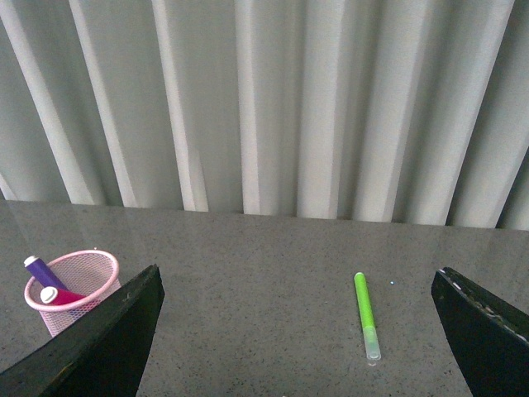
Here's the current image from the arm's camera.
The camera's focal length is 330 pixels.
Query: Robot, how far are your fingertips from the green marker?
A) 9.0 cm B) 17.8 cm C) 35.0 cm D) 4.6 cm
Result: C
